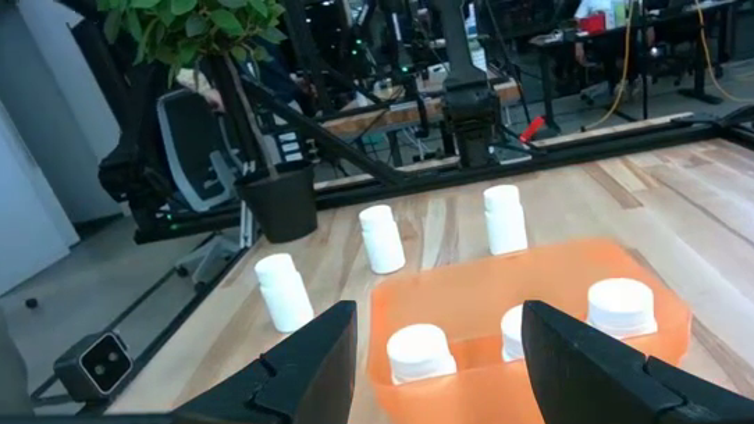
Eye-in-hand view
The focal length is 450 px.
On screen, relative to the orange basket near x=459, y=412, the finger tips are higher.
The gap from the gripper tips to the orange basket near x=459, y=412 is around 165 millimeters.
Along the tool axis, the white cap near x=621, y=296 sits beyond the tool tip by 141 millimeters.
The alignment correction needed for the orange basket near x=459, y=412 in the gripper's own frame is 19 millimeters to the right and 121 millimeters down.
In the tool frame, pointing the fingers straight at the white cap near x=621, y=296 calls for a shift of 114 millimeters to the right and 63 millimeters down.
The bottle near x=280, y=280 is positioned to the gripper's left.
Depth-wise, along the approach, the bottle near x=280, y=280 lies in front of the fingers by 295 millimeters.
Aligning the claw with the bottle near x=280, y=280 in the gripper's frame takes 132 millimeters to the left and 123 millimeters down.
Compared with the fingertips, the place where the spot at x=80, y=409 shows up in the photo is lower.
